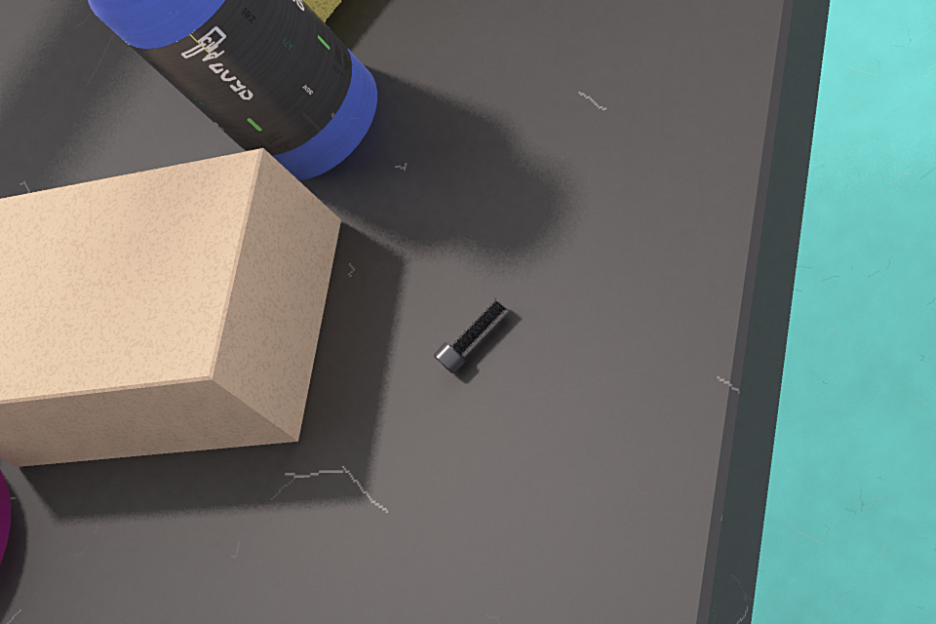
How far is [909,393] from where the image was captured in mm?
1238

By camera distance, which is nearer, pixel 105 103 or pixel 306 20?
pixel 306 20

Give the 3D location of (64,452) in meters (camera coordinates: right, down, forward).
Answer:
(-0.122, 0.043, 0.522)

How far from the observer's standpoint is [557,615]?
16.61 inches

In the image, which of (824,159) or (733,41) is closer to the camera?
(733,41)

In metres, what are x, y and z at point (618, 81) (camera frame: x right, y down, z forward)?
(0.043, -0.066, 0.492)

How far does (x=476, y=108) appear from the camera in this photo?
0.515 m

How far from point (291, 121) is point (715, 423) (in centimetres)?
16.7

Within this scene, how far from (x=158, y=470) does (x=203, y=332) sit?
6.4 centimetres

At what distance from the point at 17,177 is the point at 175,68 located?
142mm

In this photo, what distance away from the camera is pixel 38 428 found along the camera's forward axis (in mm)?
506

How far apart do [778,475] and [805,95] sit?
808mm

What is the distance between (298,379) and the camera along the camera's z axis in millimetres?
491

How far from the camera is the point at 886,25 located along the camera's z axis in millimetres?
1397

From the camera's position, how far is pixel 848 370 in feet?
4.167

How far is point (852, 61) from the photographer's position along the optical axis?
55.00 inches

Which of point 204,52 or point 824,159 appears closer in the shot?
point 204,52

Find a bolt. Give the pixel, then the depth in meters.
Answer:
(469, 336), 0.469 meters
